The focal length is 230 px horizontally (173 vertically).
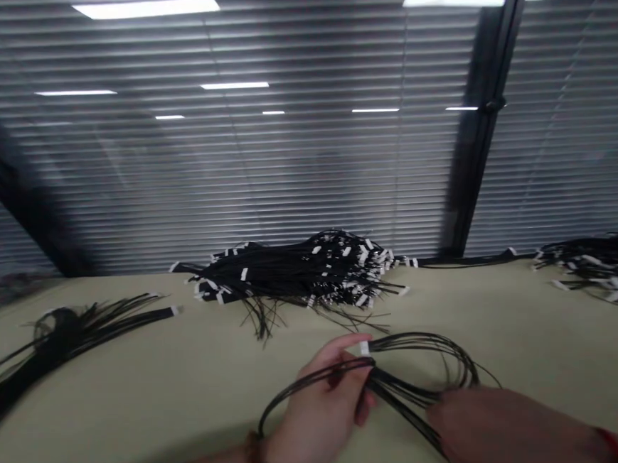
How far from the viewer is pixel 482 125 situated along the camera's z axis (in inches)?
17.83

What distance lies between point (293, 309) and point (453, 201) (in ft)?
1.720

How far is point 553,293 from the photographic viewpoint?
379mm

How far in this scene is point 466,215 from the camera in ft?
1.762

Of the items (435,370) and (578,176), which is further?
(578,176)

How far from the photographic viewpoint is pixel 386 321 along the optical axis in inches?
13.92

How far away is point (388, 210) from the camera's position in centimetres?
59.1

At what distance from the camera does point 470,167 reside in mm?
497

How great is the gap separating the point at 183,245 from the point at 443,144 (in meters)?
0.804

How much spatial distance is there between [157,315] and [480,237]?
0.787m

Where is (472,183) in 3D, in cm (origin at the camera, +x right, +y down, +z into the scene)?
(38.4, -15.0, 49.9)

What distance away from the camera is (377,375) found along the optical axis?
214 mm

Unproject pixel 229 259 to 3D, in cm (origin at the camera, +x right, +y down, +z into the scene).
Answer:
(-17.9, 8.8, 53.8)

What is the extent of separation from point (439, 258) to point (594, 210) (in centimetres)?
43.5

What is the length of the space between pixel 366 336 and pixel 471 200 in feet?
1.652

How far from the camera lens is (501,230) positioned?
0.572 meters

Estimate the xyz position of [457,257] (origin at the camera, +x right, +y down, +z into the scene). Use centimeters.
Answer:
(41.1, 9.7, 57.8)

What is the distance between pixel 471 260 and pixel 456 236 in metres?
0.094

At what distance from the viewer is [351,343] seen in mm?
226
